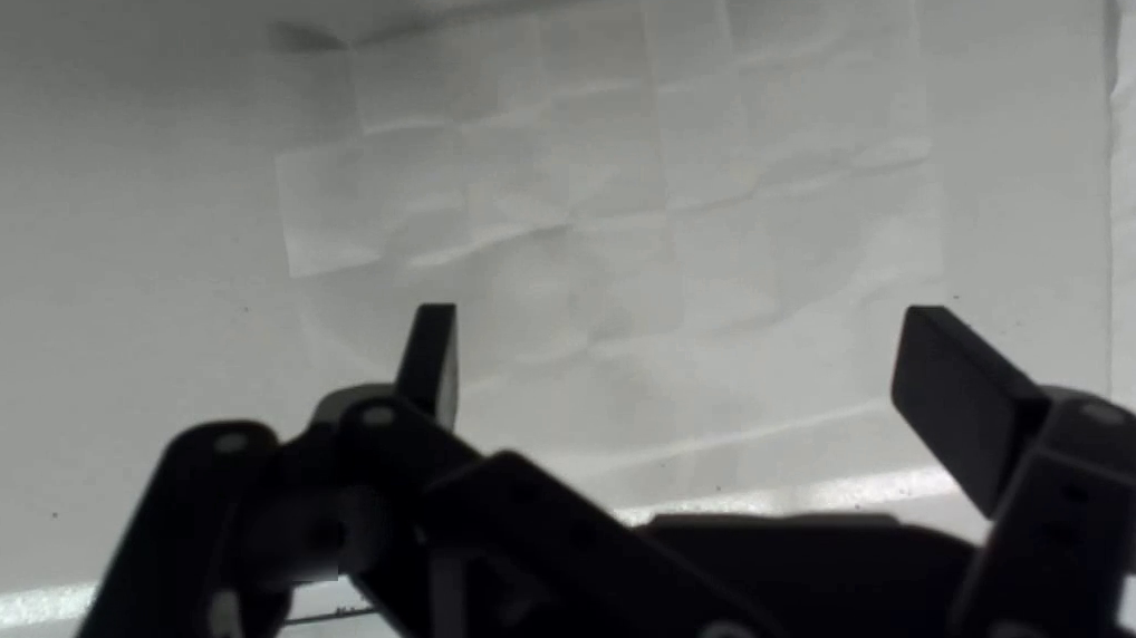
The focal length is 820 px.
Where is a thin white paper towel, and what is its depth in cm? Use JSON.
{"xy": [622, 167], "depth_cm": 22.0}
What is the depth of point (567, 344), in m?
0.226
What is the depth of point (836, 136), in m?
0.224
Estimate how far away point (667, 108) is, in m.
0.219
